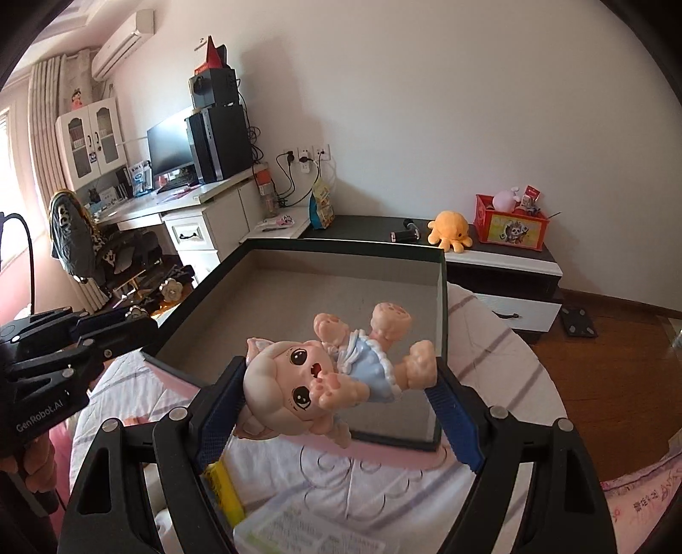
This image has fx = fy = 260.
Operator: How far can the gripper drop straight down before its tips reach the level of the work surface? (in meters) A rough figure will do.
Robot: about 0.10m
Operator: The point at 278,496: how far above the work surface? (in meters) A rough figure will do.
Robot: about 0.00m
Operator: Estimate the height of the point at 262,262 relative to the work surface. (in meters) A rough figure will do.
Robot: about 0.02m
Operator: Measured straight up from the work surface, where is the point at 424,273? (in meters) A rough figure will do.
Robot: about 0.02m
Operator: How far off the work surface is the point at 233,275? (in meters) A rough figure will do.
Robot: about 0.03m
